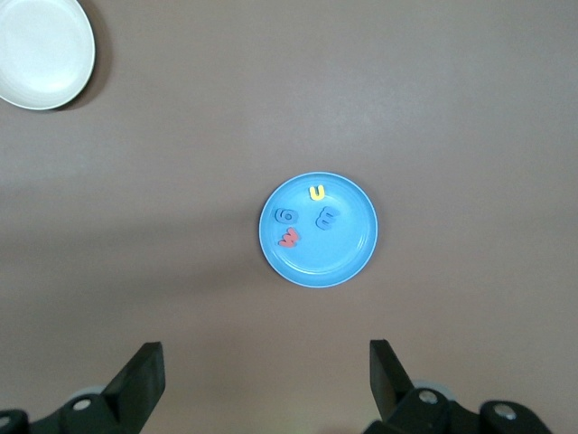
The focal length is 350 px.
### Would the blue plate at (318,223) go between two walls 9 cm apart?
No.

